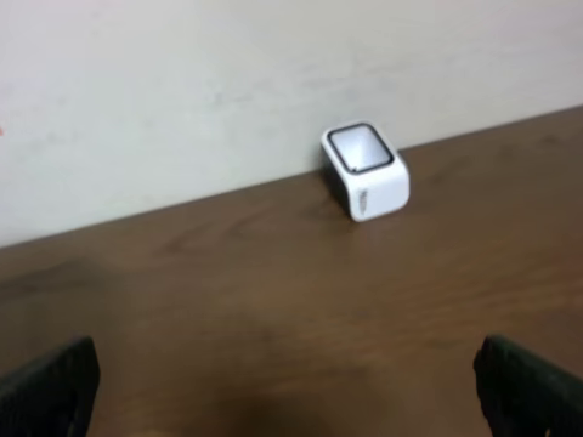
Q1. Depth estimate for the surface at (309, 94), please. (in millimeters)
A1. 561 mm

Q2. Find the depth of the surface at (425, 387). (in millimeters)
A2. 356 mm

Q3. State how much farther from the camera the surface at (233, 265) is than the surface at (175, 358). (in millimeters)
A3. 97 mm

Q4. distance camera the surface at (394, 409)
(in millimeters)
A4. 343 mm

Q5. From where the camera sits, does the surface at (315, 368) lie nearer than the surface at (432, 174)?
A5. yes

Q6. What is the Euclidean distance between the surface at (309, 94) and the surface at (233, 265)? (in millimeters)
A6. 263 mm

